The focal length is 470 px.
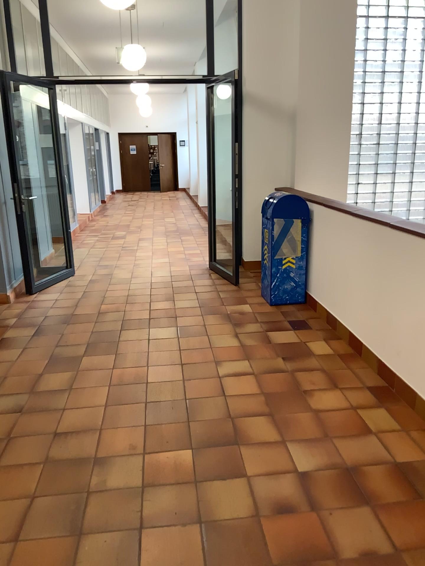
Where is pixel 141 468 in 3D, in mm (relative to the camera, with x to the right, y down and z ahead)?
(-342, 941, 2301)

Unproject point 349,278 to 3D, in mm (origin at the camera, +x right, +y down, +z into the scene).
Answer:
(1083, 14, 3682)

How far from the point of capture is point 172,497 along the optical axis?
211cm

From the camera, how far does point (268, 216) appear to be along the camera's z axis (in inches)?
182

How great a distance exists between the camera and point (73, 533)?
1913mm

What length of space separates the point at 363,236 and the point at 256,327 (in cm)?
123

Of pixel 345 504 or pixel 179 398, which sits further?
pixel 179 398

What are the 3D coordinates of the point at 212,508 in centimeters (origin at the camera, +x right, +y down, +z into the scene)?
(0, 101, 204)

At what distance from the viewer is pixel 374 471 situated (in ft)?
7.38

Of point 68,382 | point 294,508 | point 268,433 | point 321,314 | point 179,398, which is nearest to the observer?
point 294,508

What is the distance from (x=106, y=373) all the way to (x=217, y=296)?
6.16 ft

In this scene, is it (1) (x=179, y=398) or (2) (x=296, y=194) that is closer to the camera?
(1) (x=179, y=398)

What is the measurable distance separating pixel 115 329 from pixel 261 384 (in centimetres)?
152

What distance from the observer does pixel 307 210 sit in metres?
4.41

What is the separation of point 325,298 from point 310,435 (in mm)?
1921

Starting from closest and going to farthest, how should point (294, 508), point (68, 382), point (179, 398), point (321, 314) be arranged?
point (294, 508) < point (179, 398) < point (68, 382) < point (321, 314)

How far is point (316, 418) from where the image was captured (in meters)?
2.69

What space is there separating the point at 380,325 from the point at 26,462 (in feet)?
7.60

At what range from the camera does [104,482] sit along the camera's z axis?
2213 millimetres

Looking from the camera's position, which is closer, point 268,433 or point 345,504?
point 345,504

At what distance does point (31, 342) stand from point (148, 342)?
96cm

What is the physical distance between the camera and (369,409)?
2771 mm

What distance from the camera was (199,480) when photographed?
2.22m
